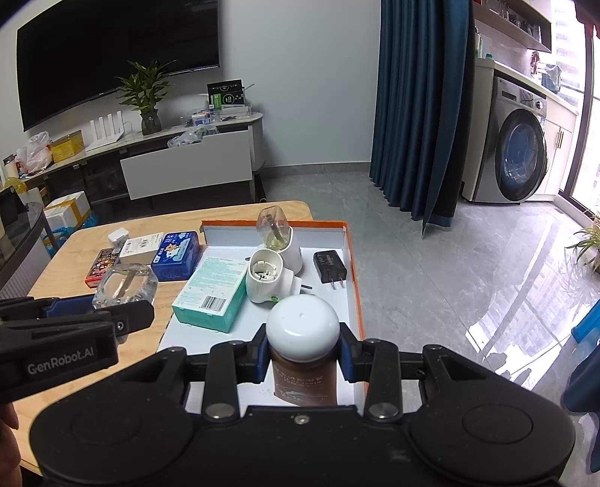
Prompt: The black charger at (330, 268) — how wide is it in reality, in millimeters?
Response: 37 millimeters

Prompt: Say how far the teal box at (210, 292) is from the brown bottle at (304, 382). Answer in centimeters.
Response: 23.1 centimeters

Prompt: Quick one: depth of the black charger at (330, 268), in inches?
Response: 14.7 inches

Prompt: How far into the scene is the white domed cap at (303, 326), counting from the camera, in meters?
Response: 0.104 meters

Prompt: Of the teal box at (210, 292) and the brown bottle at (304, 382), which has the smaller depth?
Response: the brown bottle

